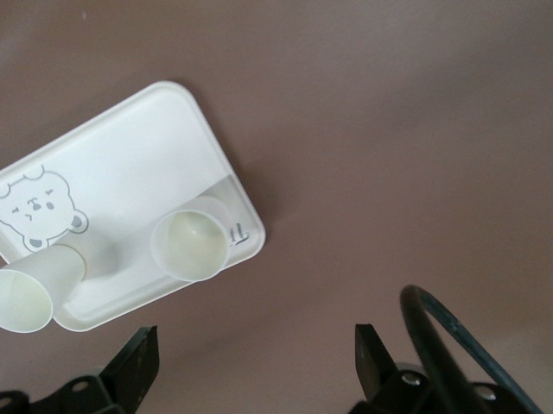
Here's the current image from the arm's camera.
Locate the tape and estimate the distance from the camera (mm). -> I can't find the tape in this picture.
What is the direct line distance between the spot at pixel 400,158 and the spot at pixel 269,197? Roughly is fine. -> Around 156 mm
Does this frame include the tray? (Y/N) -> Y
